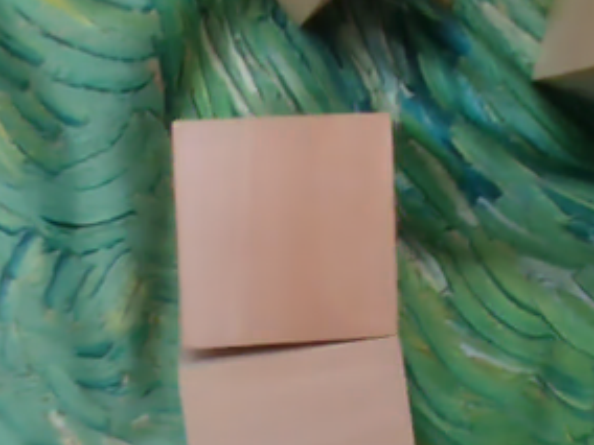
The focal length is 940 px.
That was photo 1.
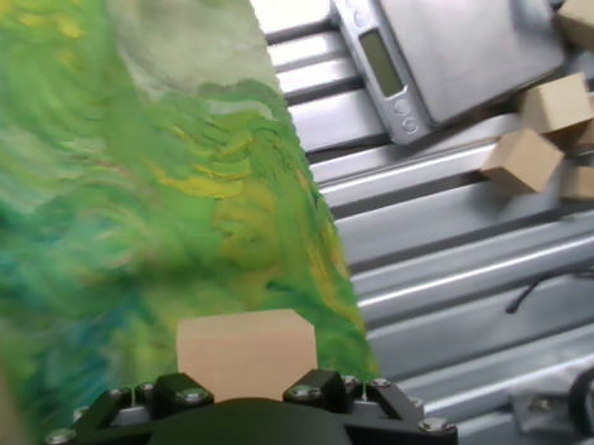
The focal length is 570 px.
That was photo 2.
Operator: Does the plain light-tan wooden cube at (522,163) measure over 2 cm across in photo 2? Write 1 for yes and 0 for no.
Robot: 1
